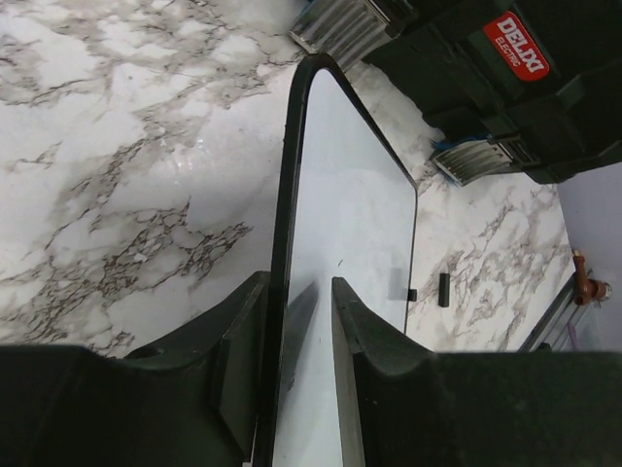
1. The whiteboard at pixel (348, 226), relative to the gripper: left side or right side?
1. right
2. left
1
2. Along the approach axis only, how far from the fingertips to the whiteboard?
1. 3.4 in
2. 1.6 in
2
